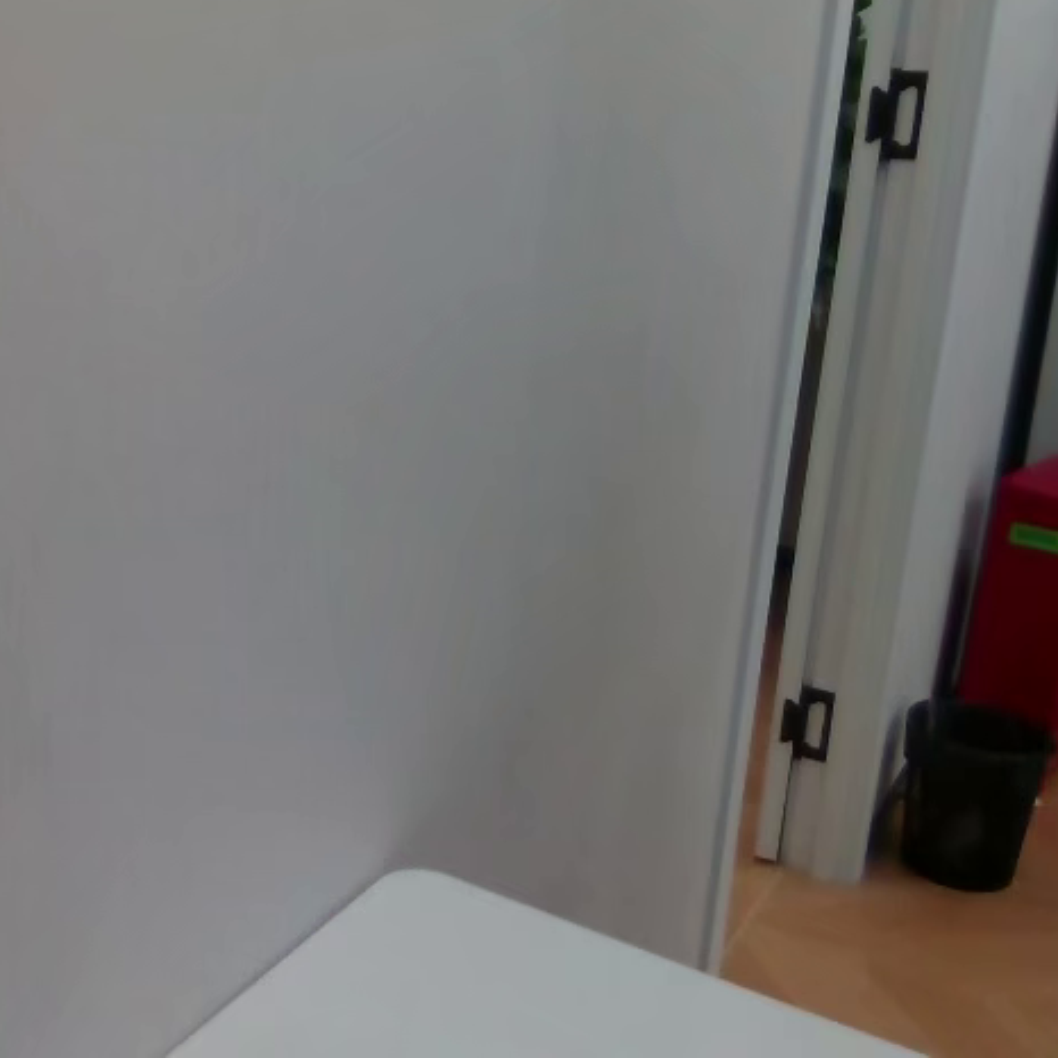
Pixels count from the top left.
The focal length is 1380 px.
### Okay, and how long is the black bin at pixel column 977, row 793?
Somewhere around 0.319 m.

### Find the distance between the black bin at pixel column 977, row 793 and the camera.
2.254 m or so.

